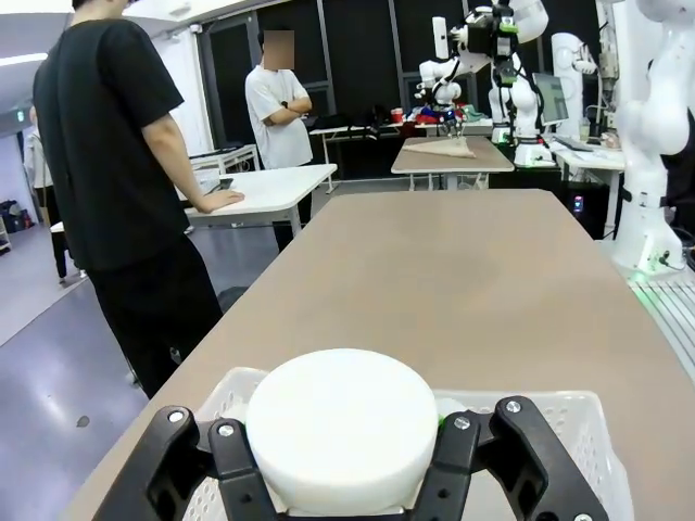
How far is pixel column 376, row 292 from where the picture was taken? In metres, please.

0.551 m

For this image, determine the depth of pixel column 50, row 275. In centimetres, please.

341.0 cm

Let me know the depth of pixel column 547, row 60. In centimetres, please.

377.2 cm

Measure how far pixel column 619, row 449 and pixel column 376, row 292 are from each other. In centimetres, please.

37.7 cm

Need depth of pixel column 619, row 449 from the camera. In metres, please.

0.246 m

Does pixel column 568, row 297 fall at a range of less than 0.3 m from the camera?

nope

